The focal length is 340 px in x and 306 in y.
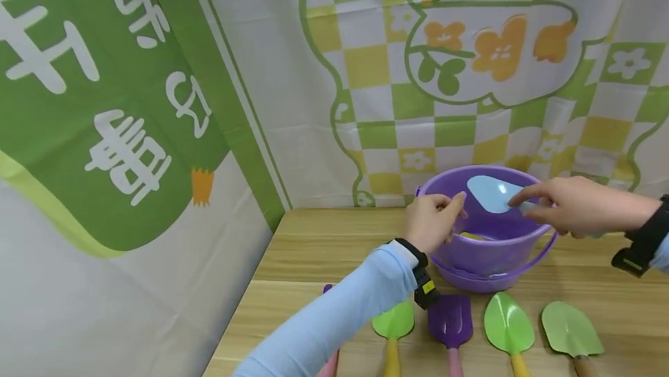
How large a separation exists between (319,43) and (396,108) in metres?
0.17

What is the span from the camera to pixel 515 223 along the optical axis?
672 millimetres

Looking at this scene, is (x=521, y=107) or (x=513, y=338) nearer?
(x=513, y=338)

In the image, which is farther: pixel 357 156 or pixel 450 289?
pixel 357 156

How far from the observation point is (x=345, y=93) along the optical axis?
61.5 centimetres

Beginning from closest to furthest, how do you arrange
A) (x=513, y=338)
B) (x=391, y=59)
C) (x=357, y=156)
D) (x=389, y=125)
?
(x=513, y=338) → (x=391, y=59) → (x=389, y=125) → (x=357, y=156)

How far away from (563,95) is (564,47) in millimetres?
83

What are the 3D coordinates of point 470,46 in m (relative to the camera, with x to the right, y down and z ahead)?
(0.209, -0.242, 0.512)

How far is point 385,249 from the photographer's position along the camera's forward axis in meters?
0.39

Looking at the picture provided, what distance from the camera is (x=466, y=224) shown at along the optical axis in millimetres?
694

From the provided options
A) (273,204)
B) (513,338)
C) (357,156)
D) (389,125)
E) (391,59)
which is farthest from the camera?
(273,204)

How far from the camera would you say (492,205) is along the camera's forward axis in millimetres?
441

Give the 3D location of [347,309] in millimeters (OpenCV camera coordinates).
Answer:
(15, 150, 371)

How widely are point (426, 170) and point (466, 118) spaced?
5.63 inches

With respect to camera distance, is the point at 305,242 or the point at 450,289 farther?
the point at 305,242

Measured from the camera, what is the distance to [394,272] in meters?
0.37

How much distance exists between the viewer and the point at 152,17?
53.9cm

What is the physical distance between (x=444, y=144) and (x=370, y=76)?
0.650 feet

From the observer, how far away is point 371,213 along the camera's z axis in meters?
0.80

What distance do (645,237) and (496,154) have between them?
15.78 inches

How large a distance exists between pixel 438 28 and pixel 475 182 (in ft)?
0.88

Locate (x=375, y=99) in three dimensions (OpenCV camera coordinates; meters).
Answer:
(0.075, -0.178, 0.612)

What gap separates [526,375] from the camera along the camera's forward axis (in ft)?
1.40
